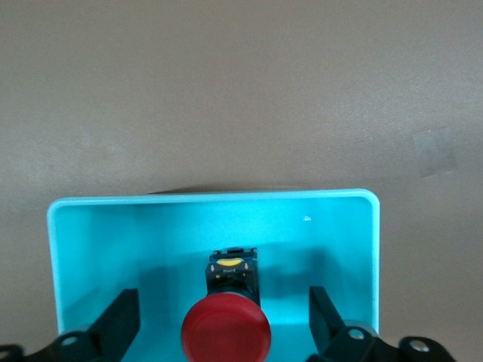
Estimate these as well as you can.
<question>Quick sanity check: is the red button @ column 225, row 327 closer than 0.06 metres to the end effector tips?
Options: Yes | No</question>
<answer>Yes</answer>
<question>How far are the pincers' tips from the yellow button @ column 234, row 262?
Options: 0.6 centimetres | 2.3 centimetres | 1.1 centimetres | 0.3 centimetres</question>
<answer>2.3 centimetres</answer>
